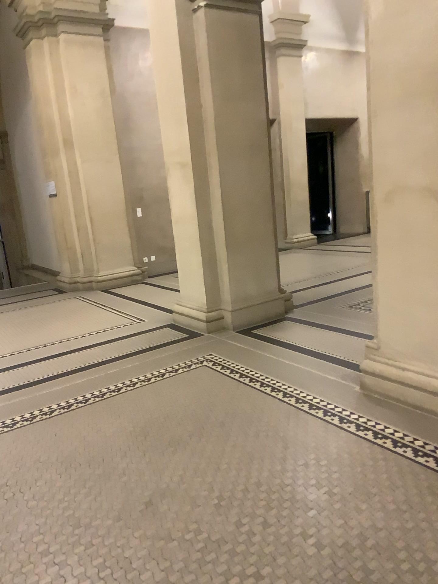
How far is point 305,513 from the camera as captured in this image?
6.83 ft

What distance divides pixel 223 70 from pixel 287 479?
3.69 meters

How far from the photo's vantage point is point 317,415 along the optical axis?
294 centimetres

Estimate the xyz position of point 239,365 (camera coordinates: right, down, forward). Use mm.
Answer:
(174, 642, 3902)

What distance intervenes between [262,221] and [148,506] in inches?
130

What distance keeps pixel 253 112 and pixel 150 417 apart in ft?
10.4

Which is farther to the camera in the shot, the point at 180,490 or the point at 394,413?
the point at 394,413

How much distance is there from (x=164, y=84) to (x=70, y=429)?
3451mm

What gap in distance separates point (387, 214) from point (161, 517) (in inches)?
81.6

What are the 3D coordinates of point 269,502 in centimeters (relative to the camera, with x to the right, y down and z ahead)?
(23, 98, 218)

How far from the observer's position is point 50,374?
4086 millimetres

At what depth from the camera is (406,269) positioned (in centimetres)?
289

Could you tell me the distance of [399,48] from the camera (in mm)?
2652

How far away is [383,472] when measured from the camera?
7.60 ft

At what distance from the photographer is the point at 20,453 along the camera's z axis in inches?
112

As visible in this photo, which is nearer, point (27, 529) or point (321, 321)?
point (27, 529)

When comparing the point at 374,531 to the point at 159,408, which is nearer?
the point at 374,531

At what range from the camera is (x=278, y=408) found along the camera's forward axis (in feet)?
10.1

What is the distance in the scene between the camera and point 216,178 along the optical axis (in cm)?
464

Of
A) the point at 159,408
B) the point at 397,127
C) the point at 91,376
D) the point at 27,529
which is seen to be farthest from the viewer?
the point at 91,376

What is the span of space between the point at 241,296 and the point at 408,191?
2.45 meters

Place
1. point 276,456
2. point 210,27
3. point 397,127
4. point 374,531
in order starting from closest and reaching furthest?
point 374,531 < point 276,456 < point 397,127 < point 210,27

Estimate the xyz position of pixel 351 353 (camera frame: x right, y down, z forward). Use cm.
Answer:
(108, 55, 390)
